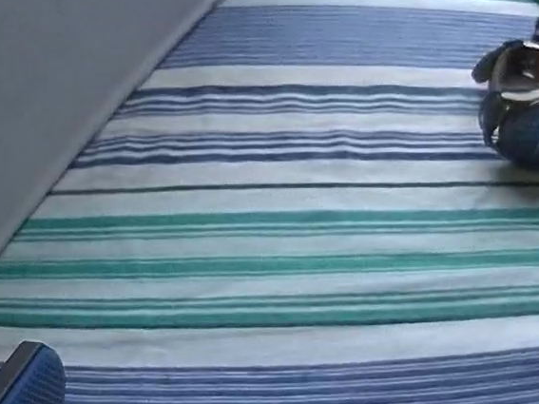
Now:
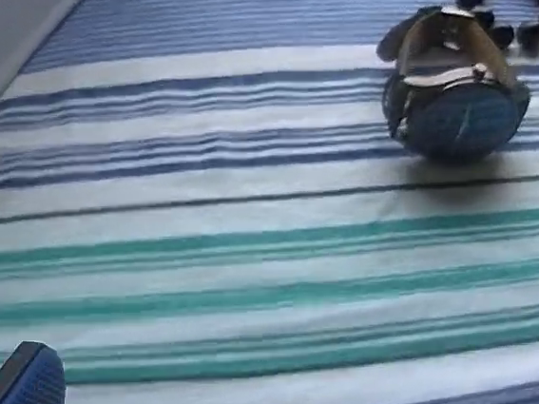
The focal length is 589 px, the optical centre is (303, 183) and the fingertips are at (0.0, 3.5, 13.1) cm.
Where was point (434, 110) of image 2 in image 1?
[521, 123]
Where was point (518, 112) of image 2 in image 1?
out of view
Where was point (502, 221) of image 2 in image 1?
out of view
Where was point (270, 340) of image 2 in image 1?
[389, 296]
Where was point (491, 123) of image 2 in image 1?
out of view
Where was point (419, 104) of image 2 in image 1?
[511, 116]
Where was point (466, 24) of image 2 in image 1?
out of view
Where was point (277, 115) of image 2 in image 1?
[390, 120]
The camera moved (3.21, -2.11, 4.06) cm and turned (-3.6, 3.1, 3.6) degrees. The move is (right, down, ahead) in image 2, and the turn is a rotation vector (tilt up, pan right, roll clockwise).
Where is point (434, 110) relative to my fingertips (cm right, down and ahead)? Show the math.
Match in image 1: (521, 123)
Lens distortion: too large to triangulate
Estimated depth ~ 19.1 cm
Right of the camera = (x - centre x) * depth / focal length = (434 - 303) * 19.1 / 589 = 4.2 cm
Down from the camera = (y - centre y) * depth / focal length = (110 - 183) * 19.1 / 589 = -2.4 cm
From the fingertips = (right, down, depth) - fingertips = (4.2, -2.4, 19.1) - (0.0, 3.5, 13.1) = (4.2, -5.9, 6.0) cm
Between the fingers? no
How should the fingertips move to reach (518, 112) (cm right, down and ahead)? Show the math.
Match in image 1: out of view, so can't triangulate
Estimated depth ~ 19.4 cm
Right of the camera ~ 7.5 cm
Down from the camera ~ -2.5 cm
From the fingertips = (right, down, depth) - fingertips = (7.5, -2.5, 19.4) - (0.0, 3.5, 13.1) = (7.5, -6.0, 6.3) cm
Between the fingers? no
